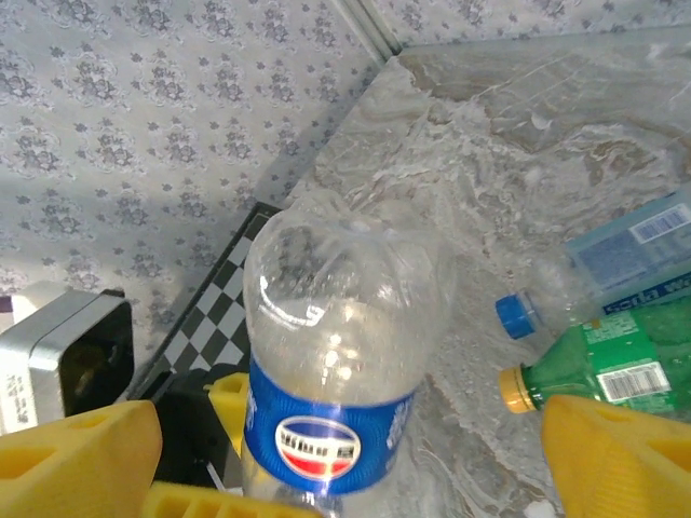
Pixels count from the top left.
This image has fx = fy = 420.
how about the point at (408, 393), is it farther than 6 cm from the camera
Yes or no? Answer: Yes
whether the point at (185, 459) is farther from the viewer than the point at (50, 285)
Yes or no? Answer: Yes
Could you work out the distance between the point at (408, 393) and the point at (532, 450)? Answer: 22.3 cm
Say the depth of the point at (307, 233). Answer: 11.8 cm
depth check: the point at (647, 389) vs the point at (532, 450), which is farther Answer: The point at (532, 450)
